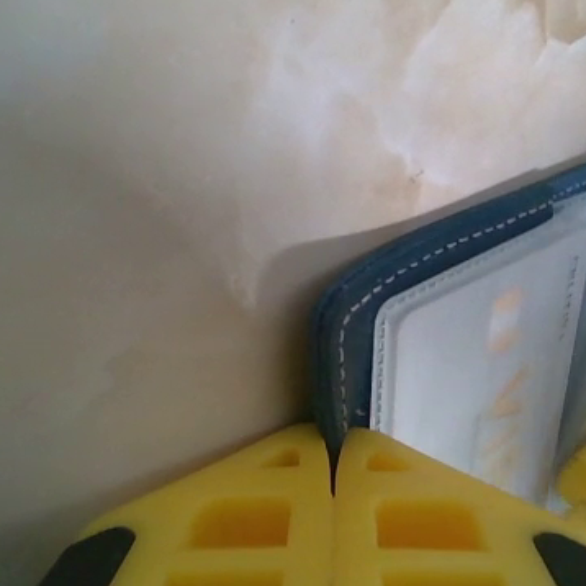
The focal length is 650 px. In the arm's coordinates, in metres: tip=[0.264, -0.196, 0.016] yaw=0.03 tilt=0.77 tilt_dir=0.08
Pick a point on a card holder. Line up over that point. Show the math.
Card holder: at (540, 316)
Where the gripper would land: (316, 450)
Gap right in the image ≈ 0.046 m
Gap up in the image ≈ 0.008 m
Image right, in the arm's axes = (cos(yaw), sin(yaw)) = (cos(0.03), sin(0.03)) = (1.000, 0.030)
Image up, in the arm's axes = (-sin(yaw), cos(yaw)) = (-0.030, 1.000)
Move = gap right · image right + gap up · image up = 0.046 · (1.000, 0.030) + 0.008 · (-0.030, 1.000) = (0.046, 0.009) m
Goal = tip + move = (0.264, -0.196) + (0.046, 0.009) = (0.310, -0.187) m
Distance to move = √(0.046² + 0.009²) = 0.047 m
Lined up before moving (within 0.02 m)? 0.047 ≥ 0.02, so no
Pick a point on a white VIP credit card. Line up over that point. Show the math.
White VIP credit card: at (475, 344)
Where the gripper would land: (316, 450)
Gap right in the image ≈ 0.027 m
Gap up in the image ≈ 0.010 m
Image right, in the arm's axes = (cos(yaw), sin(yaw)) = (cos(0.03), sin(0.03)) = (1.000, 0.030)
Image up, in the arm's axes = (-sin(yaw), cos(yaw)) = (-0.030, 1.000)
Move = gap right · image right + gap up · image up = 0.027 · (1.000, 0.030) + 0.010 · (-0.030, 1.000) = (0.027, 0.011) m
Goal = tip + move = (0.264, -0.196) + (0.027, 0.011) = (0.291, -0.185) m
Distance to move = √(0.027² + 0.011²) = 0.029 m
Lined up before moving (within 0.02 m)? 0.029 ≥ 0.02, so no
